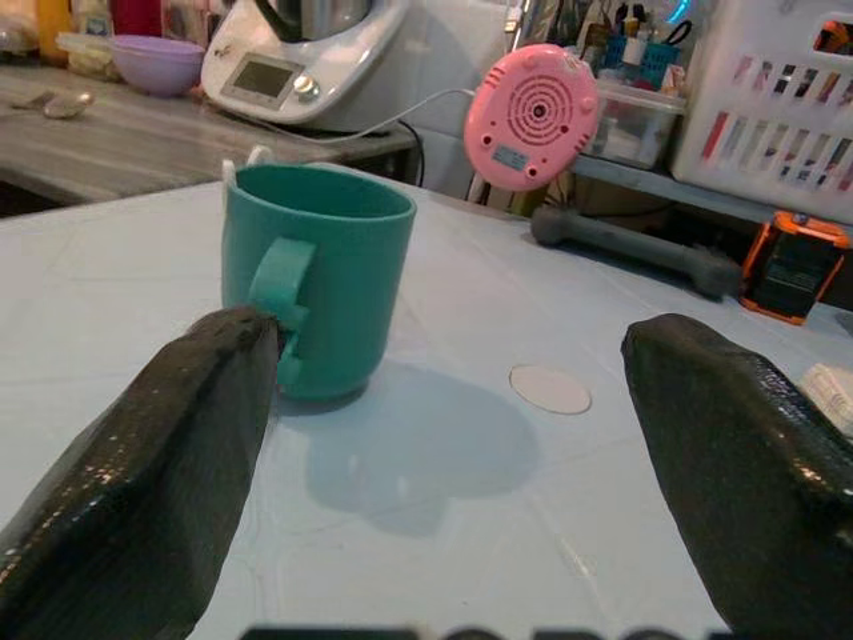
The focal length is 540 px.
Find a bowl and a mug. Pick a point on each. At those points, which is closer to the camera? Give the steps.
Bowl: pixel (157, 66), depth ≈ 84.8 cm
Mug: pixel (315, 236), depth ≈ 19.8 cm
Comparison: 19.8 < 84.8
Closer: mug
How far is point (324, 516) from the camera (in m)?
0.197
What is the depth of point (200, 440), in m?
0.064
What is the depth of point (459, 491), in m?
0.223
